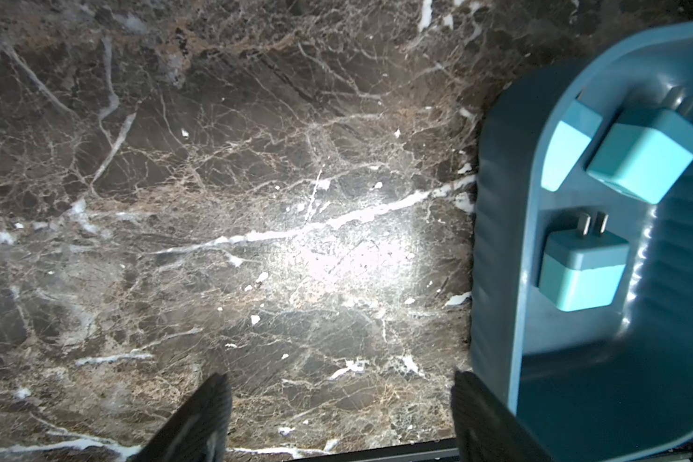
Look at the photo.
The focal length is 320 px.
The side offset from the fingertips to the light blue plug at pixel 585,259 works out to 0.154 meters to the right.
In this image, the depth of the light blue plug at pixel 585,259 is roughly 0.196 meters.
